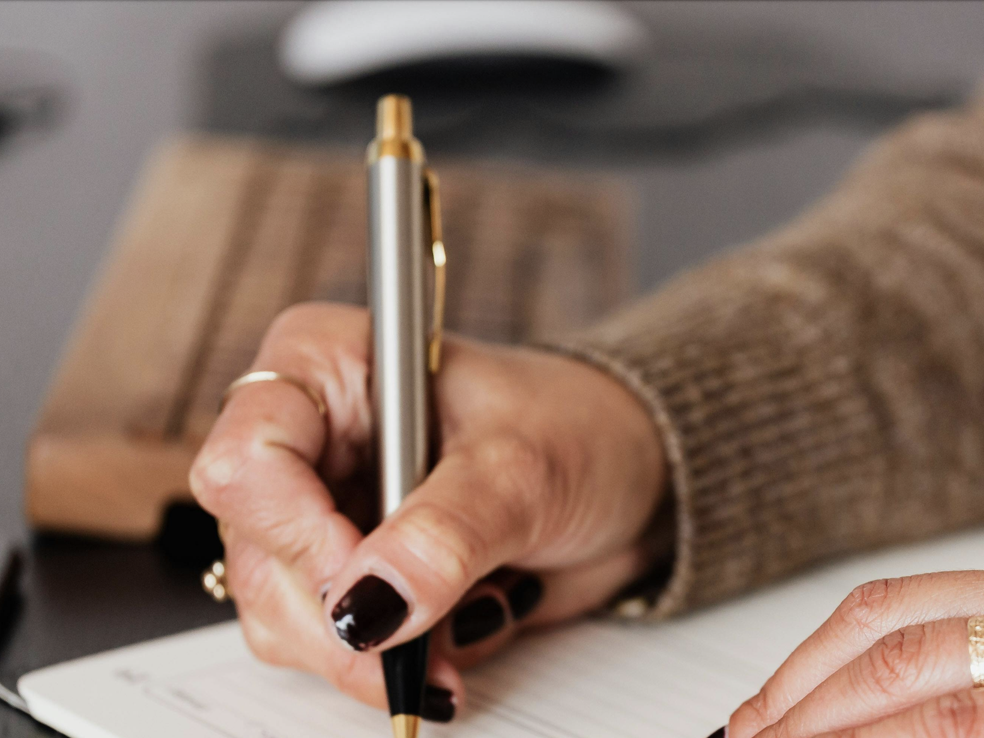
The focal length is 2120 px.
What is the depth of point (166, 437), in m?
0.48
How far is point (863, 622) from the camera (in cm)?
37.4
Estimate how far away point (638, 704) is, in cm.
41.2
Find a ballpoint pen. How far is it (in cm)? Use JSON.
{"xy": [401, 355], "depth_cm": 40.9}
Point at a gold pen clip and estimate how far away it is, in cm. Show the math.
Location: (437, 267)
Opposite edges: (432, 170), (437, 372)
Size in the image = sqrt((437 - 432)^2 + (372 - 170)^2) = 202 px
Real size: about 4.0 cm
Depth = focal length * real size / size in the image = 2120 * 4.0 / 202 = 42.0 cm
